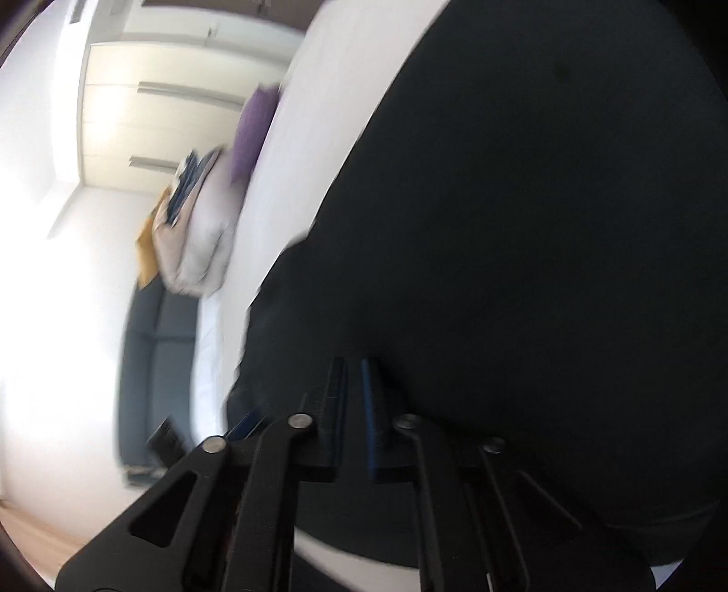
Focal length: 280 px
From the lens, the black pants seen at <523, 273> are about 8.3 cm away.
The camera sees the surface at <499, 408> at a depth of 8.5 cm.
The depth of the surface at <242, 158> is 83.7 cm.
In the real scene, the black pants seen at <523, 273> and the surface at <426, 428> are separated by 5.9 cm, point to point.
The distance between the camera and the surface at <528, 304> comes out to 8.1 cm.
